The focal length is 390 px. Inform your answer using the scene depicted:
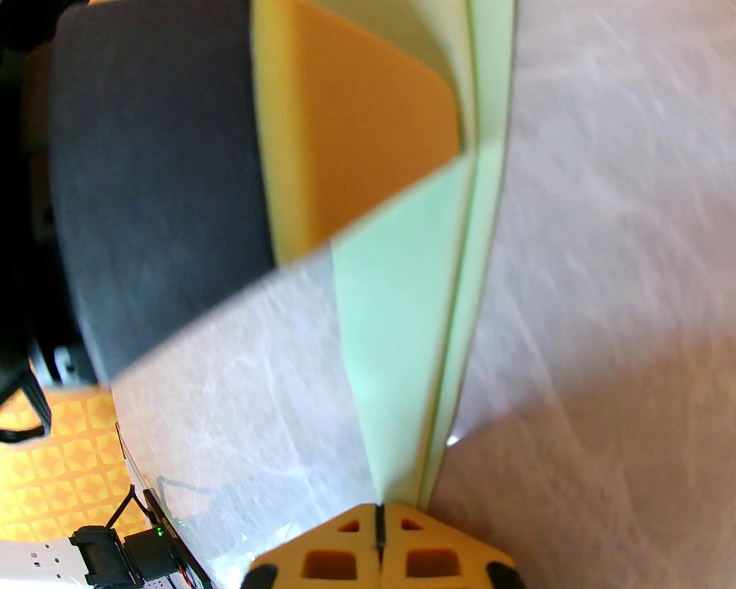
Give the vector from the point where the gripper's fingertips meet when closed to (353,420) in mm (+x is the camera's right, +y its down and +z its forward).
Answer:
(-8, -22, 9)

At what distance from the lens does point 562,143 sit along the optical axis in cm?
5.2

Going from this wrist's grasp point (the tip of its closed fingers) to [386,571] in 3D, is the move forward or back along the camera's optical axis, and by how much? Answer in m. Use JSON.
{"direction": "back", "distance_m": 0.029}

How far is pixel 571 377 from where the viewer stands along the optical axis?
0.057 metres

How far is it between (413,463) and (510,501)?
2.4 centimetres

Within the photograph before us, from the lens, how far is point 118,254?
0.120 feet

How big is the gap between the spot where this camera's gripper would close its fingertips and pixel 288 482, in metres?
0.053

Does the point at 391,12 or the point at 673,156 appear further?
the point at 391,12

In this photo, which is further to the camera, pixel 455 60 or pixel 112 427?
pixel 112 427

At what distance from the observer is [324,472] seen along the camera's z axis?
11.3 centimetres

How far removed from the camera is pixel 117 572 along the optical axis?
267 mm

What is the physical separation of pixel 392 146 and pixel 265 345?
0.302ft

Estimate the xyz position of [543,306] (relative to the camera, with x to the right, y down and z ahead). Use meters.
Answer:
(0.027, -0.002, 0.059)

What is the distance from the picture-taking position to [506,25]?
5.2cm

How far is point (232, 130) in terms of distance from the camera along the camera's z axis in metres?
0.036

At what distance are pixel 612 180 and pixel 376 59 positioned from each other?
0.127 ft

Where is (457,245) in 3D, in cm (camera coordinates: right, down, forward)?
(1.5, -1.3, 6.8)

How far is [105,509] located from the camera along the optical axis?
1.708 feet

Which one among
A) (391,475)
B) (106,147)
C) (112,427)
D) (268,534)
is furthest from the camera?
(112,427)

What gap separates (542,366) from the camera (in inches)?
2.37

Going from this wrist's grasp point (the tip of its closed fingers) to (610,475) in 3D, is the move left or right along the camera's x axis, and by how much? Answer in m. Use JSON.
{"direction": "right", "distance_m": 0.038}

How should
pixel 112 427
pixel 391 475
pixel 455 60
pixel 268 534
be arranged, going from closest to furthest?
1. pixel 455 60
2. pixel 391 475
3. pixel 268 534
4. pixel 112 427

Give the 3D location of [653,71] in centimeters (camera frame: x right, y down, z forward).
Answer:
(4.4, -3.9, 3.7)

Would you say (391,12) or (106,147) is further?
(391,12)

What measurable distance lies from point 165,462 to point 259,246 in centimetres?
32.1

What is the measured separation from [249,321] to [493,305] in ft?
0.302
